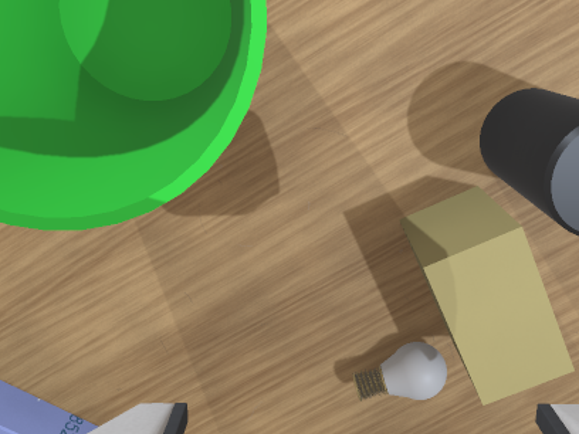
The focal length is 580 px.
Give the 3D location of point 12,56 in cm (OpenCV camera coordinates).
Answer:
(-8.1, -4.7, 16.9)

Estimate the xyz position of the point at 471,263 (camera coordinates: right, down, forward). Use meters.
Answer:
(0.057, 0.014, 0.178)

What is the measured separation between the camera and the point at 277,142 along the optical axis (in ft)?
0.698

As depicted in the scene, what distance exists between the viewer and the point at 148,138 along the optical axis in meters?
0.168

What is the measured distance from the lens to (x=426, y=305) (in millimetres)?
233

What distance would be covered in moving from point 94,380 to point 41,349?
0.025m

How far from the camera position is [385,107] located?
8.19 inches

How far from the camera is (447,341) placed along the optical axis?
239 mm

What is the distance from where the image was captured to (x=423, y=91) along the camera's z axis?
0.676 feet

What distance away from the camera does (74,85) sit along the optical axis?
0.624ft

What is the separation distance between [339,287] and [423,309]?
3.6 cm

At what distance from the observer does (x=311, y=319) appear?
236 millimetres
